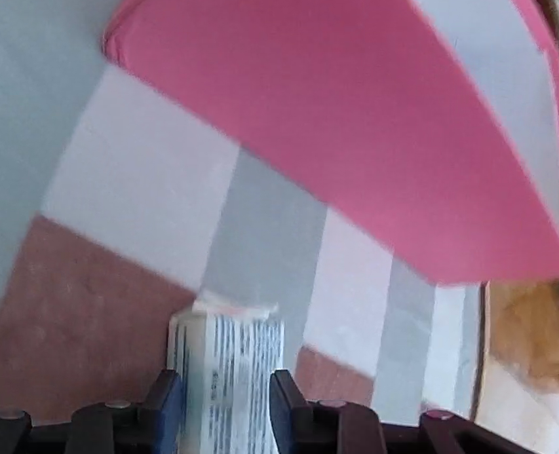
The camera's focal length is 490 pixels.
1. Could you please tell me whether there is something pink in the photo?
Yes, there is.
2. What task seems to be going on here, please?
The gripper seems to be picking up or placing a small striped white item.
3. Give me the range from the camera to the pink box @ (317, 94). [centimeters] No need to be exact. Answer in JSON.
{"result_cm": 18}
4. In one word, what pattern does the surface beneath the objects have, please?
Checkered
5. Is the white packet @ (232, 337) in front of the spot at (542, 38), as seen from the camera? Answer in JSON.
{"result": true}
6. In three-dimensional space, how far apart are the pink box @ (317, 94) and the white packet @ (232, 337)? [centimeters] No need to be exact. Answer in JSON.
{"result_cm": 9}
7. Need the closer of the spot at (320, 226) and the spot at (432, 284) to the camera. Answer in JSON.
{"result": "spot at (320, 226)"}
